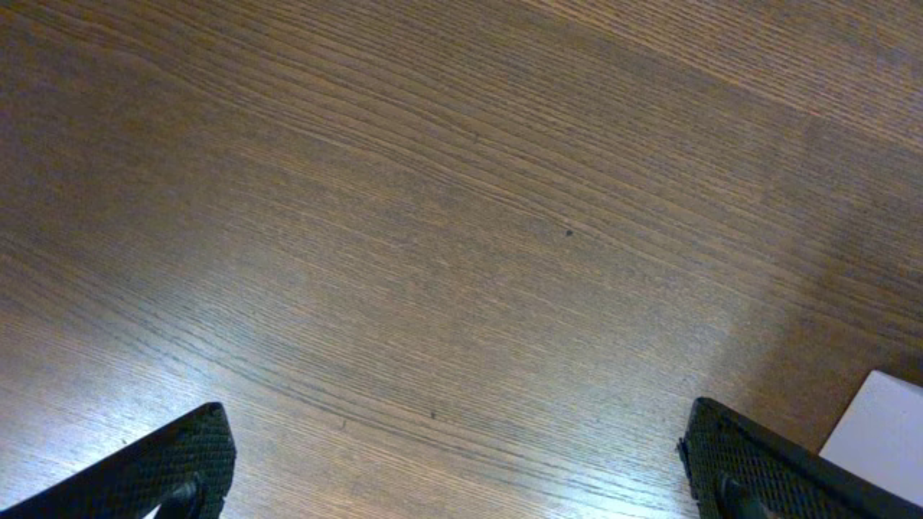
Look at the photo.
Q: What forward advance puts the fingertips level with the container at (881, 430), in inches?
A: 4.5in
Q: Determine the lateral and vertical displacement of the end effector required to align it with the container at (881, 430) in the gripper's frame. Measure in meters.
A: 0.227m to the right, 0.120m down
